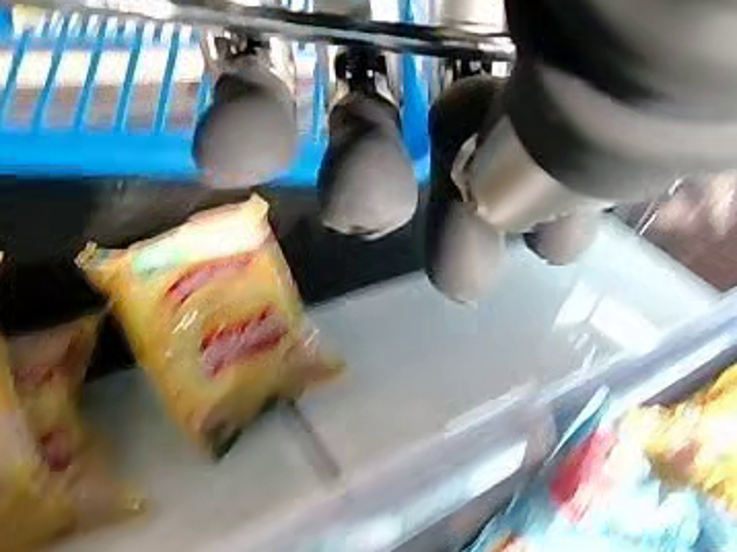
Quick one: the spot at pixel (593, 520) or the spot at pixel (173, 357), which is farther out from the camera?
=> Of the spot at pixel (173, 357) and the spot at pixel (593, 520), the more remote from the camera is the spot at pixel (173, 357).
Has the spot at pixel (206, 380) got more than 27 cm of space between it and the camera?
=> yes
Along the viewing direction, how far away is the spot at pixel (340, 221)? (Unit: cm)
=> From where the picture was taken, the spot at pixel (340, 221) is about 11.9 cm away.
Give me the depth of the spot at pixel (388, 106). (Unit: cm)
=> In this image, the depth of the spot at pixel (388, 106) is roughly 13.0 cm.
